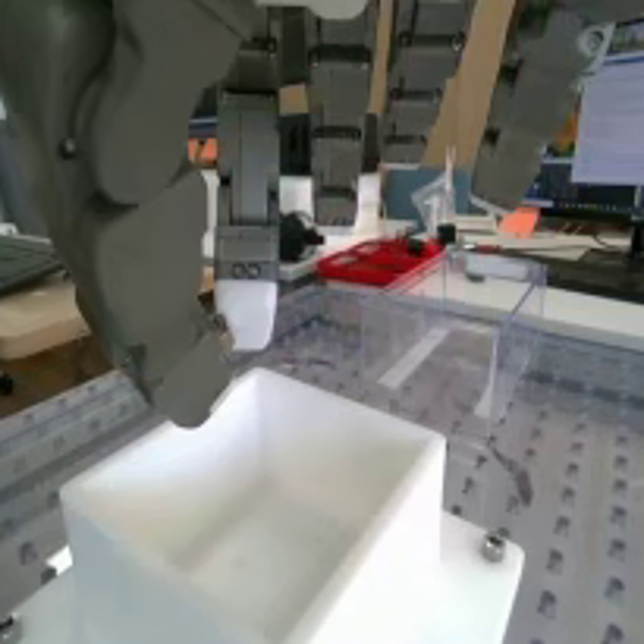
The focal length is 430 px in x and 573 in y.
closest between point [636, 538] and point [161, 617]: point [161, 617]
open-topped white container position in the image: [375, 567]
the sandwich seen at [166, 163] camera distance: not in the image
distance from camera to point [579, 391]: 14 inches
